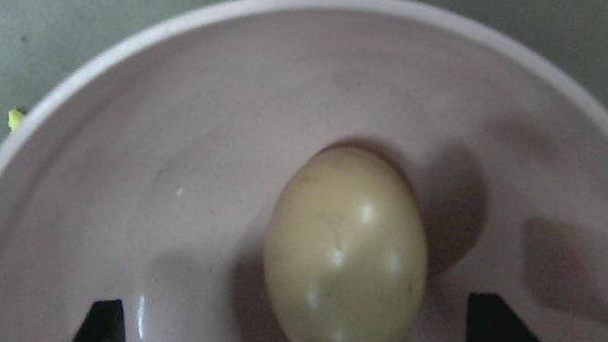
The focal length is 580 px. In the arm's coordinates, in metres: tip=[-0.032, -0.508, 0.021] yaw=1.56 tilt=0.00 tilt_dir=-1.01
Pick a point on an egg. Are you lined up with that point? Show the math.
Egg: pixel (344, 258)
Spot straight below the gripper: (292, 315)
Error right in the image ≈ 0.012 m
Error up in the image ≈ 0.022 m
Image right, in the arm's axes = (cos(yaw), sin(yaw)) = (cos(1.56), sin(1.56)) = (0.011, 1.000)
Image up, in the arm's axes = (-sin(yaw), cos(yaw)) = (-1.000, 0.011)
Move = error right × image right + error up × image up = 0.012 × (0.011, 1.000) + 0.022 × (-1.000, 0.011) = (-0.022, 0.012) m
Target = tip + move = (-0.032, -0.508) + (-0.022, 0.012) = (-0.054, -0.496) m
Distance to move = √((-0.022)² + 0.012²) = 0.025 m
Lined up (within 0.02 m)? 0.025 ≥ 0.02, so no
